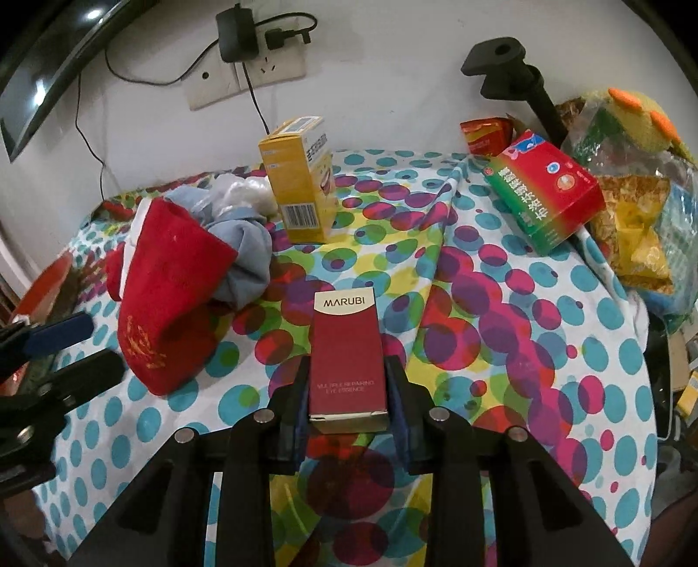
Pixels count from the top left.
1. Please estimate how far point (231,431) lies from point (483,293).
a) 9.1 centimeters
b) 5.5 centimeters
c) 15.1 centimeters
c)
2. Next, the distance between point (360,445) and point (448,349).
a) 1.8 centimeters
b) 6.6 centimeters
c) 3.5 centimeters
b)
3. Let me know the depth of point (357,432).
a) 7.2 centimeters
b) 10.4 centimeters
b)
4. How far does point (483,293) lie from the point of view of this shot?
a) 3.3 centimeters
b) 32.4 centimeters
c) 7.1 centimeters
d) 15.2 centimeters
d)
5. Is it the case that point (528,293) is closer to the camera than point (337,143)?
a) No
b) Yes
b)
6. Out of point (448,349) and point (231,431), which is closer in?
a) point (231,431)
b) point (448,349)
a)
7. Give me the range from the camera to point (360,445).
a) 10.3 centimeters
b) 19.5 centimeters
a)
